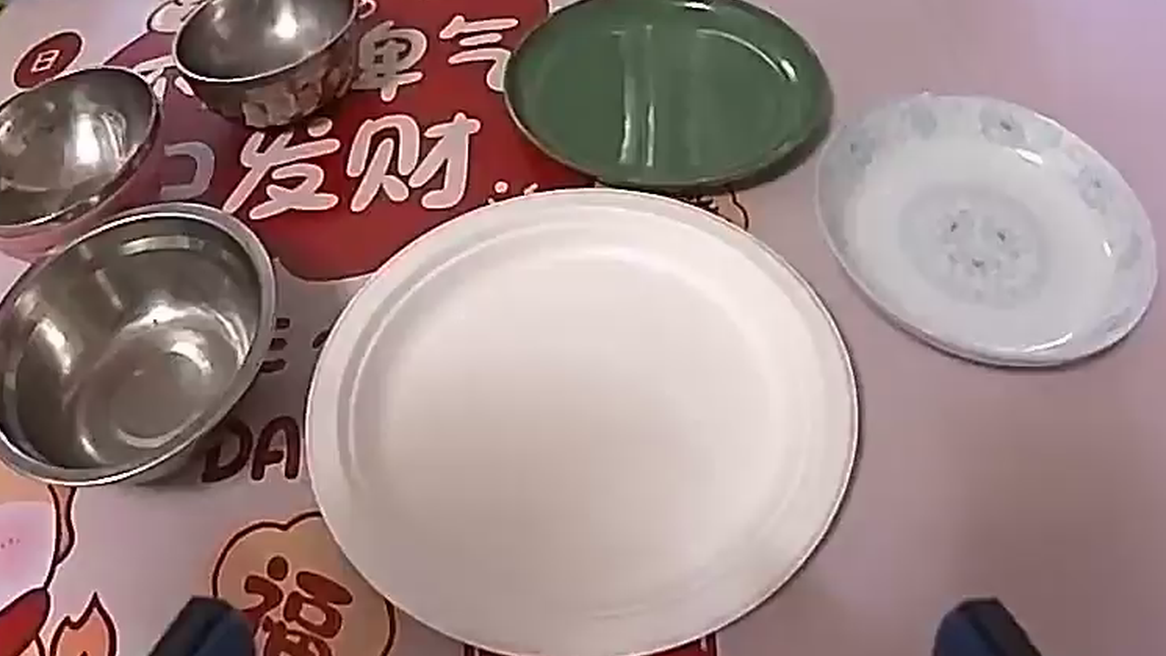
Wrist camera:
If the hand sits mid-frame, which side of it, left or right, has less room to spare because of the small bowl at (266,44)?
left
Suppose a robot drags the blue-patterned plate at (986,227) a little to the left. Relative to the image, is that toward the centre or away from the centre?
toward the centre
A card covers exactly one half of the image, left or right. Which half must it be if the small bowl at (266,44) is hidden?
left
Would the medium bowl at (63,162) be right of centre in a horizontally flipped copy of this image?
yes
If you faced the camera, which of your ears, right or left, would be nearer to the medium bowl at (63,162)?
right
